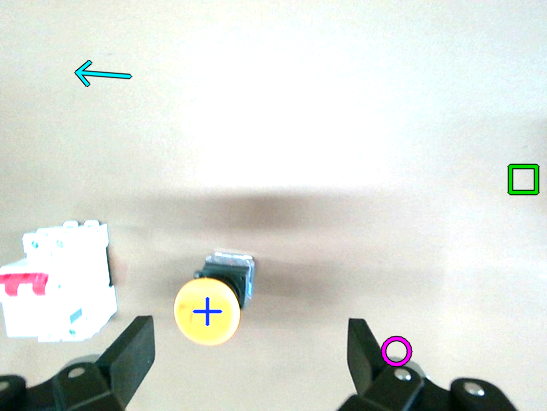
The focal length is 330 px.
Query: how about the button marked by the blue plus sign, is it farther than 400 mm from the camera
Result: no
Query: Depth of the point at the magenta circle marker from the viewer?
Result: ~277 mm
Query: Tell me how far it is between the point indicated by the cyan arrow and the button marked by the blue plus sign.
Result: ~208 mm
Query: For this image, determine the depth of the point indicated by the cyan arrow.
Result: ~252 mm
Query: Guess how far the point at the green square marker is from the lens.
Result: ~256 mm
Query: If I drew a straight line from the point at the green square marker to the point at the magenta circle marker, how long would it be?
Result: ~172 mm
